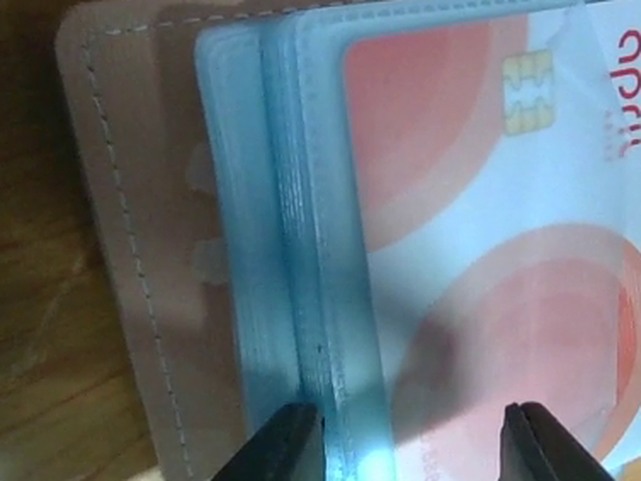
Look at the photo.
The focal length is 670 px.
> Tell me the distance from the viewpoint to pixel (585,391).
11.2 cm
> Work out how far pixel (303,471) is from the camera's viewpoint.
8.5 cm
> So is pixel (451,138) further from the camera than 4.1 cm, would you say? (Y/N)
Y
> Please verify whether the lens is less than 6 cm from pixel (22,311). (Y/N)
N
